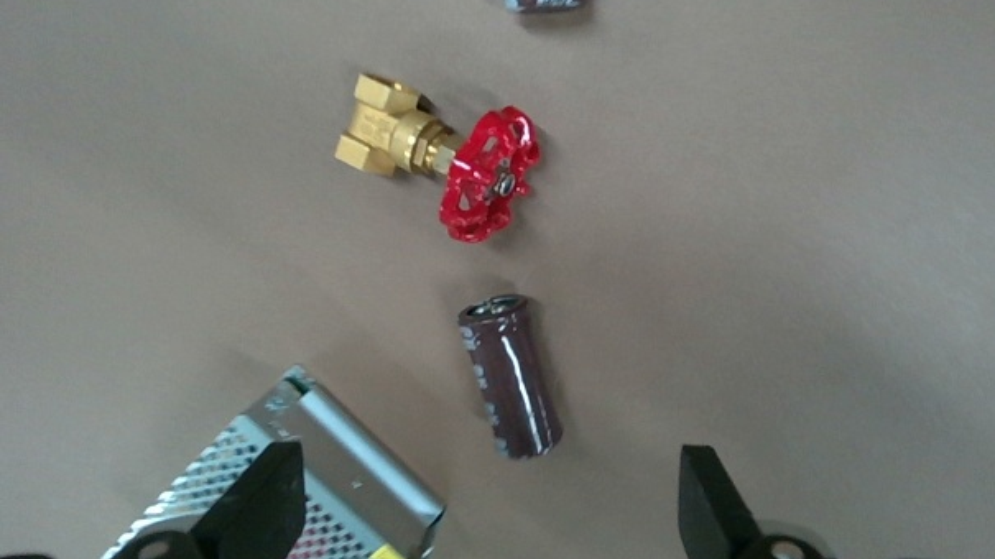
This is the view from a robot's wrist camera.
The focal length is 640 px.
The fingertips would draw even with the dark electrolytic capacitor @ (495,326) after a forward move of 3.4 in.
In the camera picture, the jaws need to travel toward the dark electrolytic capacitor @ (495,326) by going up.
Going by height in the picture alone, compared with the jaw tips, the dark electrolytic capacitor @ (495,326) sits higher.
